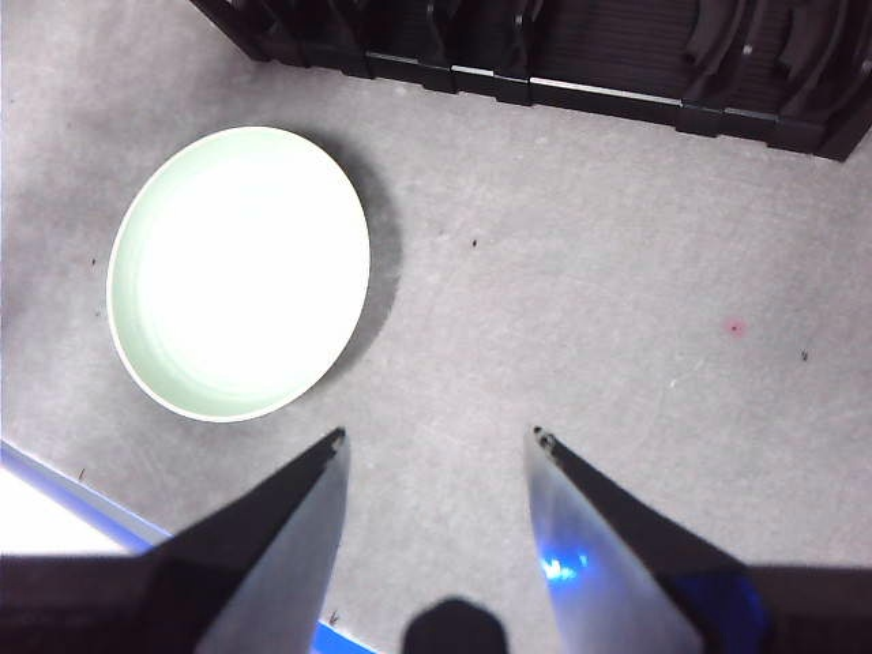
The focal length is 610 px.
Q: In 3D, how far are the fingertips from the green plate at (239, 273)?
A: It measures 34.5 cm.
Q: Estimate the left/right move needed to align the gripper with the rack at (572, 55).
A: 7.9 cm to the right to line up with the rack.
Q: In gripper-forward terms, how far away is the rack from the tips?
A: Roughly 30.3 cm ahead of the tips.
